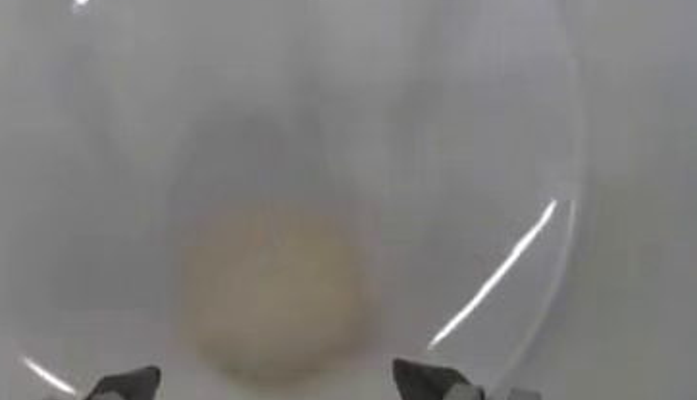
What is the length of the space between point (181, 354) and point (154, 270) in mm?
40

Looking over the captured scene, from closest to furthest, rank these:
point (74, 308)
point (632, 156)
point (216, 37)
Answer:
point (74, 308) < point (216, 37) < point (632, 156)

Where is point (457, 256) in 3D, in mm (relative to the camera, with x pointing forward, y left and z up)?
(304, -49, -27)

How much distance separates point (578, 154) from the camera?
31.7 cm

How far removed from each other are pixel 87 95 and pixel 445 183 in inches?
6.67

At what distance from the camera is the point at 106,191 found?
27.4 cm

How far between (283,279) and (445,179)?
0.293 ft

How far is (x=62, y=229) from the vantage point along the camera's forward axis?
0.267 m

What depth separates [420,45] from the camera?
310 millimetres

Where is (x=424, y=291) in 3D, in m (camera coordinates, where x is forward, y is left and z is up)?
(0.300, -0.034, -0.043)

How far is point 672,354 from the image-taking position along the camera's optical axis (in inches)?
13.07

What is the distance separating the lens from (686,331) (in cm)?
33.5

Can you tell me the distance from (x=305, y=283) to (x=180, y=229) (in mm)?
62

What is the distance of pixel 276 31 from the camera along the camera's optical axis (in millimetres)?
299

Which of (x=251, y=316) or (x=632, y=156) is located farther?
(x=632, y=156)

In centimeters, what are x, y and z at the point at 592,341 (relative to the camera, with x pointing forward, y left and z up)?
(32.2, -11.7, -6.9)

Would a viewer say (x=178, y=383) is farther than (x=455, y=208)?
No

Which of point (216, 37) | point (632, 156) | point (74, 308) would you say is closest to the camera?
point (74, 308)

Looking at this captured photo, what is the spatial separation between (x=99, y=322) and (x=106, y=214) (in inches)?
1.90

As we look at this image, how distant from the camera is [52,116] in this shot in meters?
0.270

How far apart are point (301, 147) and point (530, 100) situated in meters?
0.110

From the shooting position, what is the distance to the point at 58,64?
0.272m
